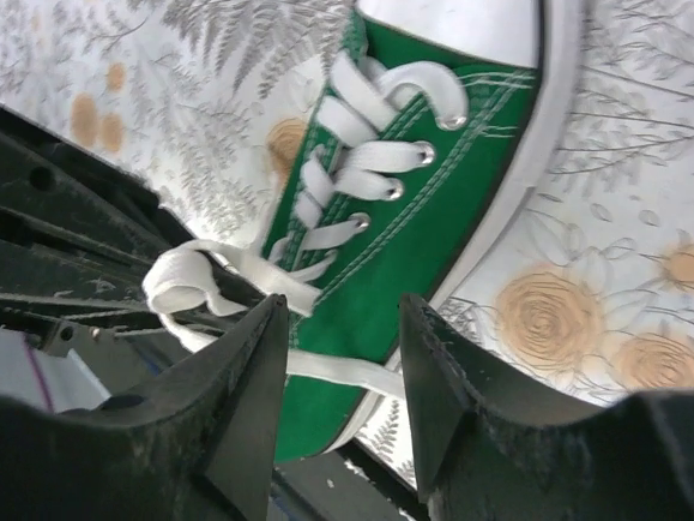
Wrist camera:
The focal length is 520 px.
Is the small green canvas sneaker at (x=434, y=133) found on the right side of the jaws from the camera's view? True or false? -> true
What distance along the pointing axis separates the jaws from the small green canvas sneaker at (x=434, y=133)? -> 6.0 cm
